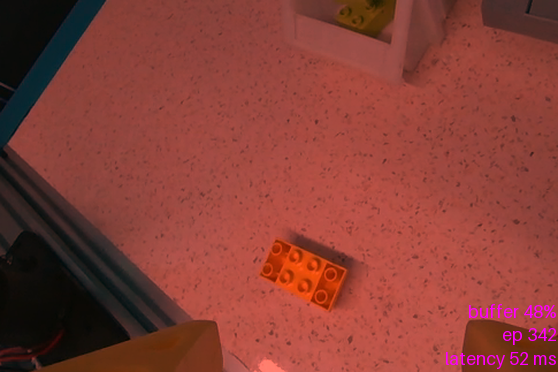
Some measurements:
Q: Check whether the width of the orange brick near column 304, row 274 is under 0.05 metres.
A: Yes.
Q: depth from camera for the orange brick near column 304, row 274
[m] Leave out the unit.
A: 0.319
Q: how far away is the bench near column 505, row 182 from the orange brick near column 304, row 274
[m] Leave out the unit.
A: 0.153
